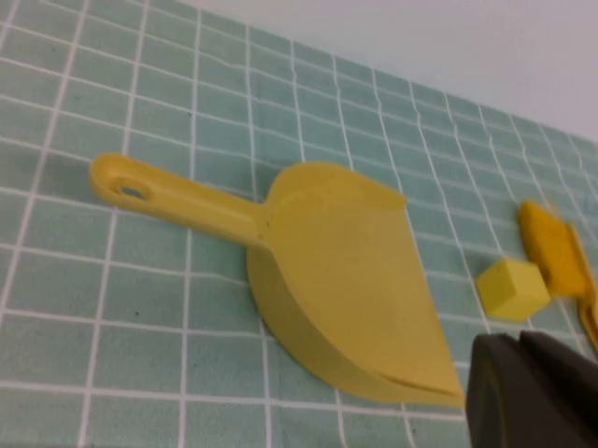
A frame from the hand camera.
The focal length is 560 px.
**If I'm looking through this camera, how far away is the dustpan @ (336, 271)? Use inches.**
~17.3 in

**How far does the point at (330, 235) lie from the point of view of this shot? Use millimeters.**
~462 mm

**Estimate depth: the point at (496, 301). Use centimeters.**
~47.4 cm

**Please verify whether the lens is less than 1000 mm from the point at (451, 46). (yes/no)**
yes

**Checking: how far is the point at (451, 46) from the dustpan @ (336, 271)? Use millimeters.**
~328 mm

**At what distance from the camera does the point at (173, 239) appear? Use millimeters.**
~398 mm

